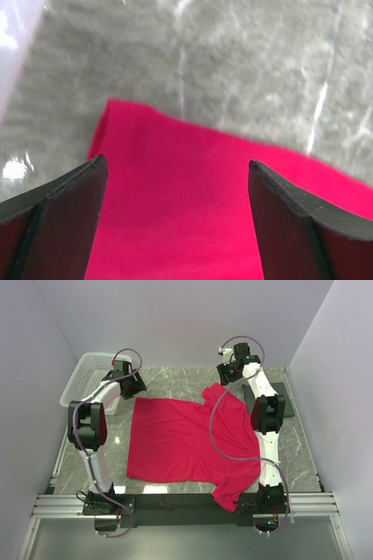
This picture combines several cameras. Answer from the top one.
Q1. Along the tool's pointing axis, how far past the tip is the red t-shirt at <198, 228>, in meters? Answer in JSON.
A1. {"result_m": 0.013}

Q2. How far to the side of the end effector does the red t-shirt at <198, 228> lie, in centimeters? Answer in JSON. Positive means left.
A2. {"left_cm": -1.3}

